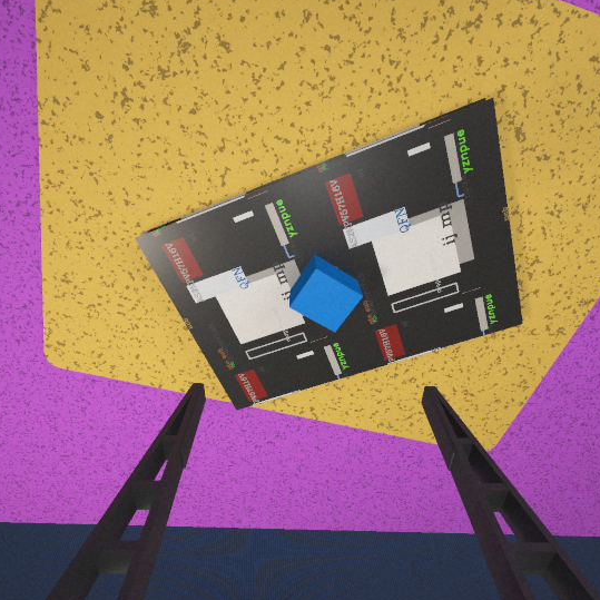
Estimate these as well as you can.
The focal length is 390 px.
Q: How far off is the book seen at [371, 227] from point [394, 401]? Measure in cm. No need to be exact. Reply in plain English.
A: distance from point [394, 401] to the book seen at [371, 227] is roughly 17 centimetres
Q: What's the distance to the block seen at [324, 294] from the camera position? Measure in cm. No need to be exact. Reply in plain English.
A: From the lens, the block seen at [324, 294] is about 25 centimetres away.
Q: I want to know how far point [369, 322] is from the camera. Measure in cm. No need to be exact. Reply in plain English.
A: The depth of point [369, 322] is 29 centimetres.
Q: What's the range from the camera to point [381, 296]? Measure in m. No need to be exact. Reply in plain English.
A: Point [381, 296] has a depth from the camera of 0.28 metres.
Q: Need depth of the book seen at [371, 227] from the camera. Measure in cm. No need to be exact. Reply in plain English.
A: The distance between the lens and the book seen at [371, 227] is 26 centimetres.
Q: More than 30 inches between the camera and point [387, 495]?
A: nope
